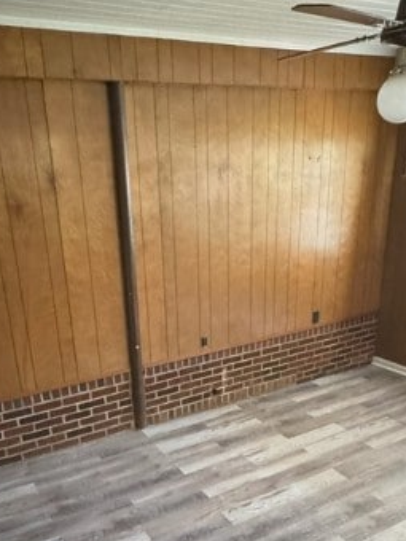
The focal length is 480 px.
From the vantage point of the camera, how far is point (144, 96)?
3.46 m

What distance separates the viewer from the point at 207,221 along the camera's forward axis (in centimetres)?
381

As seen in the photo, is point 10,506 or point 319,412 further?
point 319,412

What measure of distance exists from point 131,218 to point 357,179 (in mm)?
2194

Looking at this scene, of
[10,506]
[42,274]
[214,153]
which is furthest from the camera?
[214,153]

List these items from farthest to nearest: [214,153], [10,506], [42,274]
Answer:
[214,153]
[42,274]
[10,506]

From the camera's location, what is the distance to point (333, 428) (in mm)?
3651

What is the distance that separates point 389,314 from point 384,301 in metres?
0.14

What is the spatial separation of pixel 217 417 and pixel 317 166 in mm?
2280

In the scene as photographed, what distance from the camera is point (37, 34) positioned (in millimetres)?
3029

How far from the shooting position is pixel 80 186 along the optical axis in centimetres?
331

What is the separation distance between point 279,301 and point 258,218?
30.0 inches

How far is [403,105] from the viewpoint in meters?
2.40

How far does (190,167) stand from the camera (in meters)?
3.69

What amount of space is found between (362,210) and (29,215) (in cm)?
296

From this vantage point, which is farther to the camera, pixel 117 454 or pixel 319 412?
pixel 319 412

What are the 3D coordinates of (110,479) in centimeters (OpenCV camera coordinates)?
(-63, 143, 301)

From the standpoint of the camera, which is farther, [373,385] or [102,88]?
[373,385]

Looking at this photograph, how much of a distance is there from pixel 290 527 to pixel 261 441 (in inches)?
37.0

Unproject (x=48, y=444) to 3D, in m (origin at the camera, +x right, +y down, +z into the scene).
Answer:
(-1.15, 1.31, 3.33)

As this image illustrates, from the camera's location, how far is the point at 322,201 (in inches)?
172

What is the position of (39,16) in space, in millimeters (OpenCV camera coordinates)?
(-938, -1390, 2965)

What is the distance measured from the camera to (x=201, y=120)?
3.70 metres
